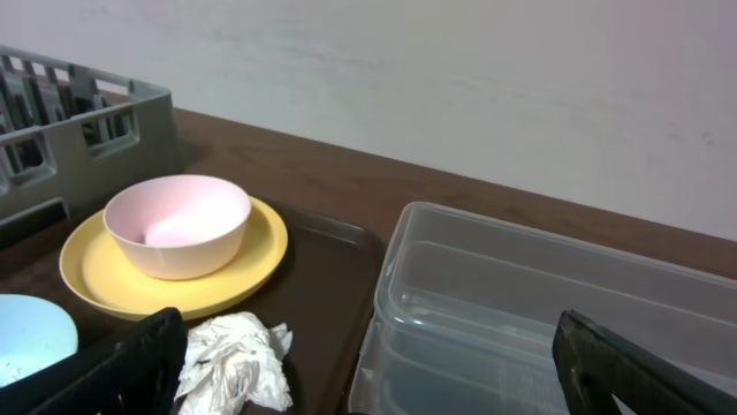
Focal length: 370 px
### Where along the depth axis is point column 705, row 201, counting from the camera?
Options: 525mm | 1096mm
525mm

### Say how far point column 161, row 194 is from point column 180, row 108.
Options: 36mm | 382mm | 174mm | 80mm
382mm

### How distant is point column 722, row 135 from point column 24, row 220?
Options: 521mm | 345mm | 785mm | 229mm
785mm

### Is point column 161, row 194 nearer than 500mm to the camera or not?
Options: No | Yes
Yes

### What distance separates point column 504, row 143 from the camera?
Options: 258mm | 1213mm | 559mm
559mm

### Is point column 180, row 108 farther from the camera than point column 124, row 394, or is it the other way around?
Options: point column 124, row 394 | point column 180, row 108
point column 180, row 108

